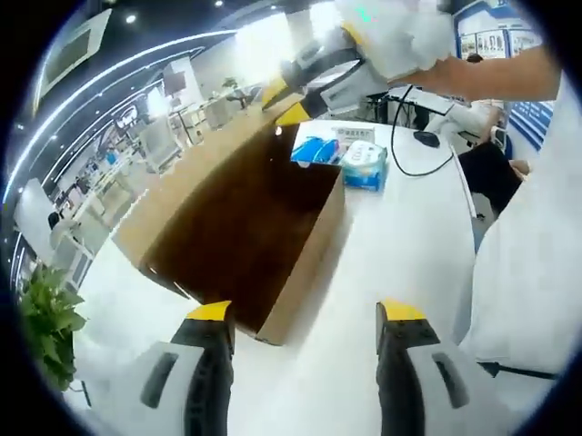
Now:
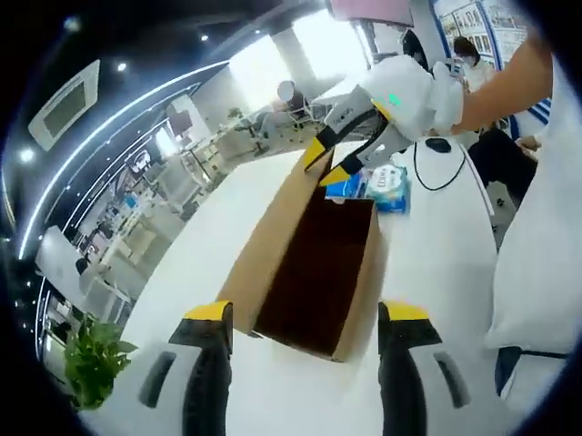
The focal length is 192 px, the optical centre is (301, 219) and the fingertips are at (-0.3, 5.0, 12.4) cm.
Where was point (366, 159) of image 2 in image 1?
[331, 99]
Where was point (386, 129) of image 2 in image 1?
[360, 68]
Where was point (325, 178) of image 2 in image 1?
[281, 116]
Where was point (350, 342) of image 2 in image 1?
[289, 323]
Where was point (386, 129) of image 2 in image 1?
[359, 69]
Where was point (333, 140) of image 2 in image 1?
[298, 77]
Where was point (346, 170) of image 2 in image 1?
[306, 108]
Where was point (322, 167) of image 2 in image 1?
[283, 110]
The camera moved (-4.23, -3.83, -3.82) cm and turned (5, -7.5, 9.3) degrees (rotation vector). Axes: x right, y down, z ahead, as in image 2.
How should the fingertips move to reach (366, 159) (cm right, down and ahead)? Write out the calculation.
Same point in image 1: (331, 99)
Lens distortion: too large to triangulate
Depth by eye ≈ 20.0 cm
Right of the camera ≈ 7.4 cm
Down from the camera ≈ -6.8 cm
Offset = (right, down, depth) − fingertips = (7.4, -6.8, 20.0) − (-0.3, 5.0, 12.4) = (7.7, -11.8, 7.6) cm
Between the fingers? no
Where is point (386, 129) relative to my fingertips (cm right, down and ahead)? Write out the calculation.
Same point in image 1: (360, 68)
Lens distortion: too large to triangulate
Depth by eye ≈ 17.0 cm
Right of the camera ≈ 9.0 cm
Down from the camera ≈ -9.5 cm
Offset = (right, down, depth) − fingertips = (9.0, -9.5, 17.0) − (-0.3, 5.0, 12.4) = (9.3, -14.5, 4.6) cm
Between the fingers? no
